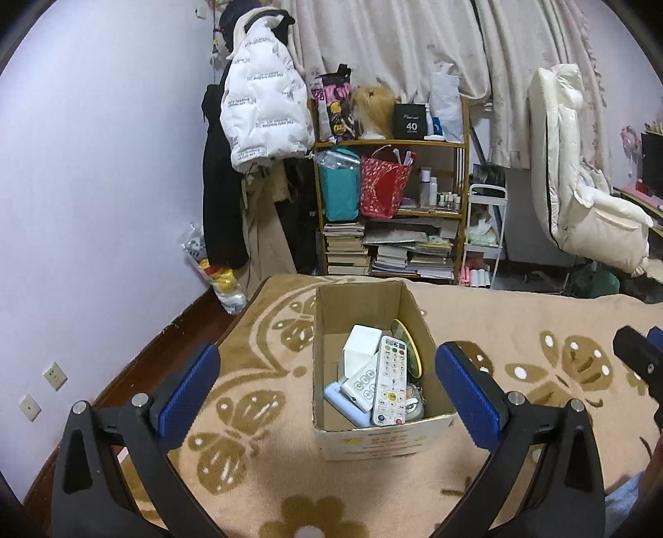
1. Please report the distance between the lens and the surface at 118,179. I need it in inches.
The distance from the camera to the surface at 118,179 is 28.1 in.
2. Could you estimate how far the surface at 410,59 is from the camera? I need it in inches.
Relative to the camera, the surface at 410,59 sits at a depth of 33.8 in.
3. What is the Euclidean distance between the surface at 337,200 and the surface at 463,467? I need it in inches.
Measured point to point, the surface at 337,200 and the surface at 463,467 are 41.1 in apart.
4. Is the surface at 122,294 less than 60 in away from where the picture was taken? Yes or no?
yes
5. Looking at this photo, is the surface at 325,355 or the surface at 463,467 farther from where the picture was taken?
Of the surface at 325,355 and the surface at 463,467, the one with the larger depth is the surface at 325,355.
